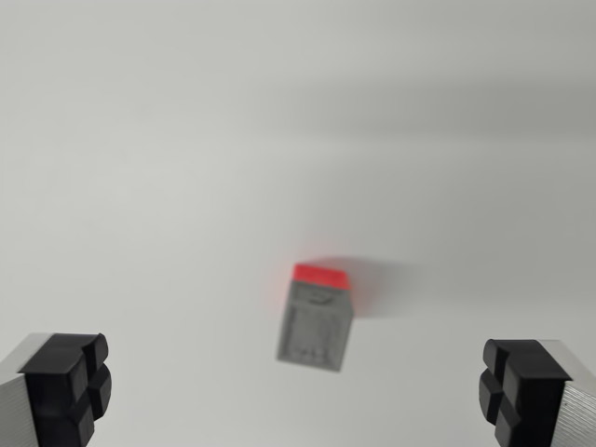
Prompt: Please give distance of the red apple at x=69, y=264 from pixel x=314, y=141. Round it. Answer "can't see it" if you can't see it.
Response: can't see it

Prompt: Along the viewing direction, how far away is the grey cube? A rough figure will do. Answer "can't see it" if you can't see it.
Response: 383 mm

Prompt: Locate the plain white tabletop with one point. Answer "can't see it" if you can't see it.
Response: x=185, y=140

